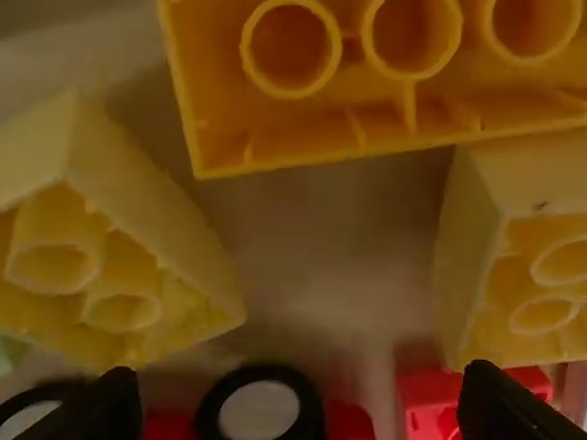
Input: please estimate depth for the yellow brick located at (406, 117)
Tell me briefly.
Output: Measured from the camera, the yellow brick located at (406, 117) is 7.9cm away.
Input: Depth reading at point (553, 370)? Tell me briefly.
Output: The estimated depth of point (553, 370) from the camera is 12.6cm.
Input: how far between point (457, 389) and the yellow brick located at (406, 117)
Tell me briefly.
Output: Between point (457, 389) and the yellow brick located at (406, 117), the distance is 7.1cm.
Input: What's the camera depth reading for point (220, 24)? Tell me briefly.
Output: The camera sees point (220, 24) at a depth of 7.7cm.
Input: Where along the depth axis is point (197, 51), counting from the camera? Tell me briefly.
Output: From the viewpoint of this photo, point (197, 51) is 7.4cm away.
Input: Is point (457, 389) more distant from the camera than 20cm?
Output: no
